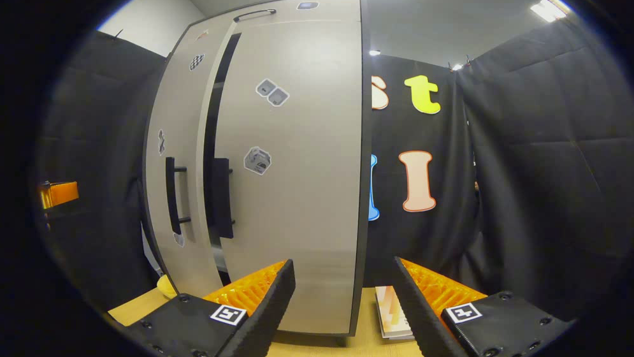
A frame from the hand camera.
- How far apart are the spot at (496, 180) and the spot at (434, 187) in real space, point to point? In cm, please. Round it.
- Roughly 30 cm
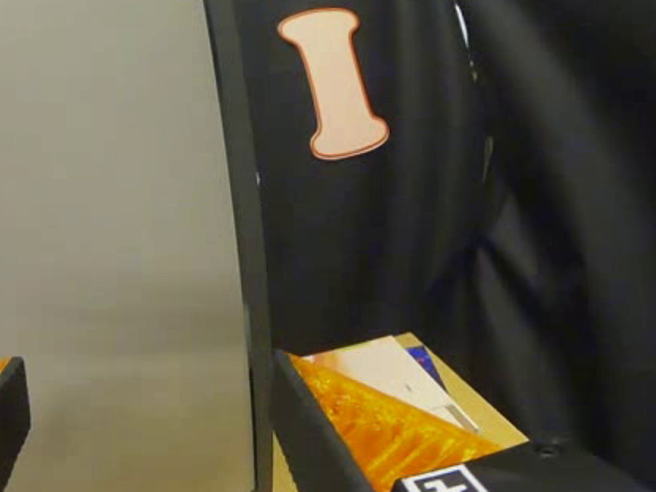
- How far apart are the spot at (185, 309) and the spot at (369, 439) in real space, point to point? In cm, please. Round it.
- Roughly 24 cm
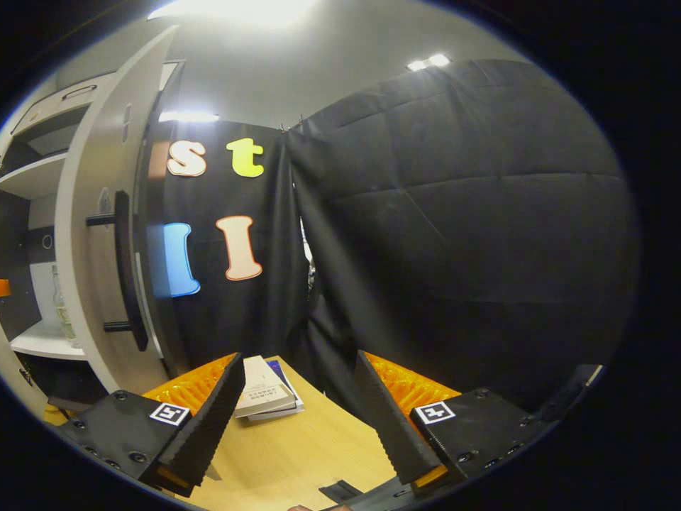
- How far apart are the spot at (244, 295) and the spot at (180, 241) in real space, point to point? In cm, please. Round it.
- Roughly 38 cm
